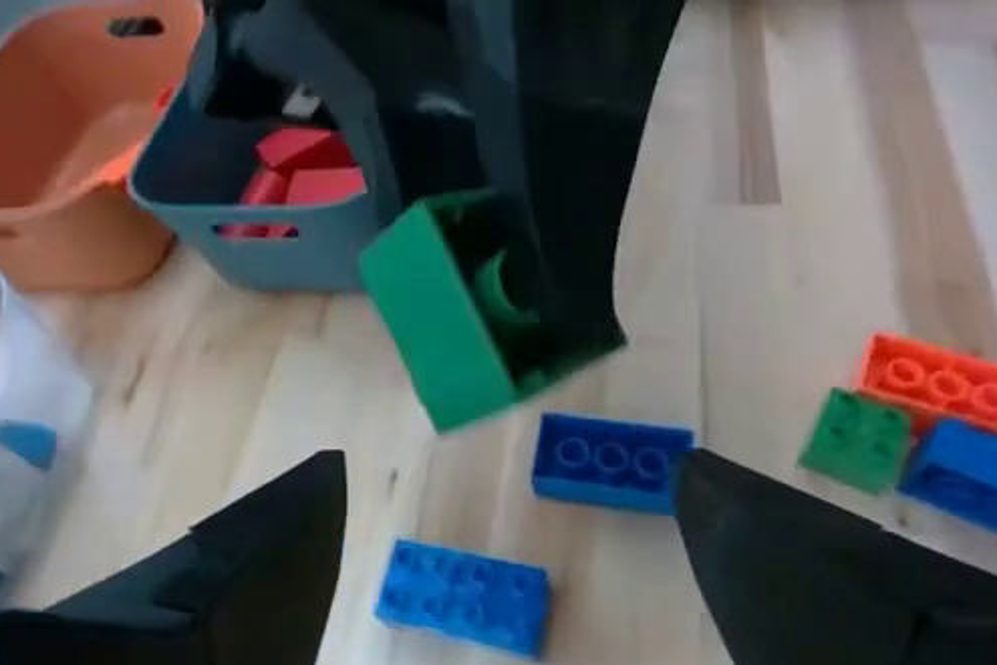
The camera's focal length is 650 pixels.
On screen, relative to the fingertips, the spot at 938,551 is lower.
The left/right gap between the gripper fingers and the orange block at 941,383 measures 7.7 inches to the right.
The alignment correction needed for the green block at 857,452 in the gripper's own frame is 6.0 inches to the right and 2.6 inches down.
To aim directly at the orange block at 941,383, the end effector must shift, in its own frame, down.
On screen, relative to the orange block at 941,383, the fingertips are lower.
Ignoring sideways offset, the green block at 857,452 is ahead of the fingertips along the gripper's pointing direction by 5.4 inches.
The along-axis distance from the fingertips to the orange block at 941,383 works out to 6.2 inches.
